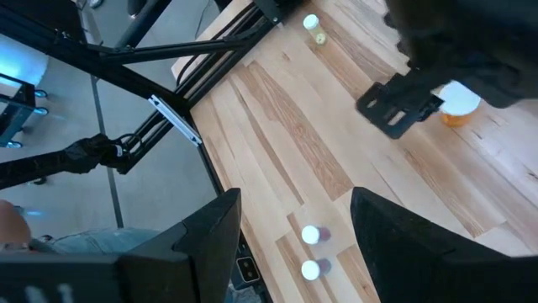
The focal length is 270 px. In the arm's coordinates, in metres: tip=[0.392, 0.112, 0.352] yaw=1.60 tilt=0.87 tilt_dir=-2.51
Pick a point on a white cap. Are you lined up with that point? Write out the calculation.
White cap: at (311, 270)
Going straight down, the gripper lands at: (418, 231)
Gap right in the picture ≈ -0.139 m
Gap up in the picture ≈ -0.053 m
Picture right, in the arm's axes = (cos(yaw), sin(yaw)) = (cos(1.60), sin(1.60)) = (-0.029, 1.000)
Picture up, in the arm's axes = (-sin(yaw), cos(yaw)) = (-1.000, -0.029)
Move = gap right · picture right + gap up · picture up = -0.139 · (-0.029, 1.000) + (-0.053) · (-1.000, -0.029) = (0.057, -0.137) m
Target = tip + move = (0.392, 0.112) + (0.057, -0.137) = (0.449, -0.025) m
Length of the move = √(0.057² + (-0.137)²) = 0.148 m
Lined up (within 0.02 m)? 0.148 ≥ 0.02, so no
